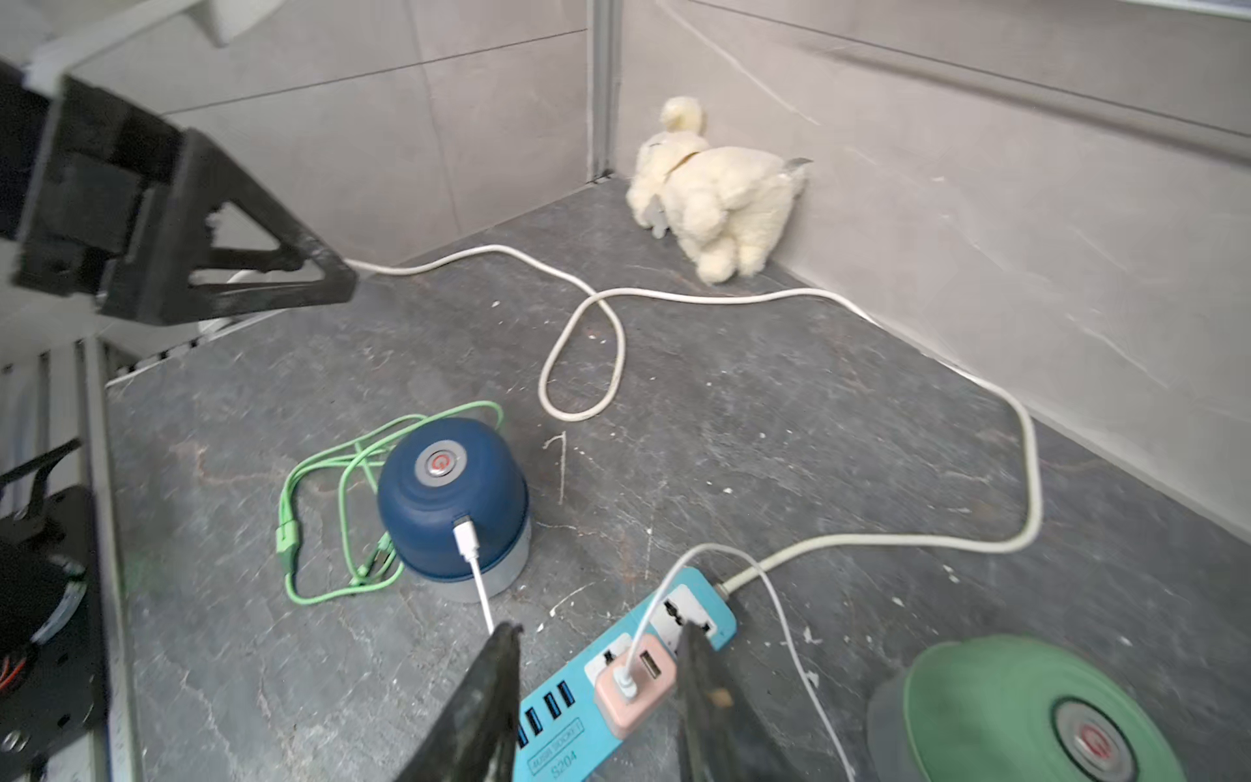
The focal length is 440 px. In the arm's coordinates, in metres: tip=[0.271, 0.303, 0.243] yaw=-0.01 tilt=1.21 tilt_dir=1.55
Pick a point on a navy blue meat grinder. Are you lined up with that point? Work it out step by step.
Navy blue meat grinder: at (451, 497)
Where the gripper would land if lowered vertically: (594, 754)
Gap right in the image ≈ -0.084 m
Gap up in the image ≈ 0.099 m
Image right, in the arm's axes = (cos(yaw), sin(yaw)) = (cos(-0.01), sin(-0.01)) = (1.000, -0.010)
Image up, in the arm's axes = (-sin(yaw), cos(yaw)) = (0.010, 1.000)
Move = gap right × image right + gap up × image up = -0.084 × (1.000, -0.010) + 0.099 × (0.010, 1.000) = (-0.083, 0.100) m
Goal = tip + move = (0.271, 0.303) + (-0.083, 0.100) = (0.188, 0.403) m
Length of the move = √((-0.083)² + 0.100²) = 0.130 m
Lined up (within 0.02 m)? 0.130 ≥ 0.02, so no
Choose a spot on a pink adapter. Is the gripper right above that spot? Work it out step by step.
Pink adapter: at (632, 683)
Where the gripper would land if lowered vertically: (594, 754)
Gap right in the image ≈ 0.018 m
Gap up in the image ≈ 0.022 m
Image right, in the arm's axes = (cos(yaw), sin(yaw)) = (cos(-0.01), sin(-0.01)) = (1.000, -0.010)
Image up, in the arm's axes = (-sin(yaw), cos(yaw)) = (0.010, 1.000)
Move = gap right × image right + gap up × image up = 0.018 × (1.000, -0.010) + 0.022 × (0.010, 1.000) = (0.018, 0.022) m
Goal = tip + move = (0.271, 0.303) + (0.018, 0.022) = (0.289, 0.325) m
Length of the move = √(0.018² + 0.022²) = 0.028 m
Lined up (within 0.02 m)? 0.028 ≥ 0.02, so no
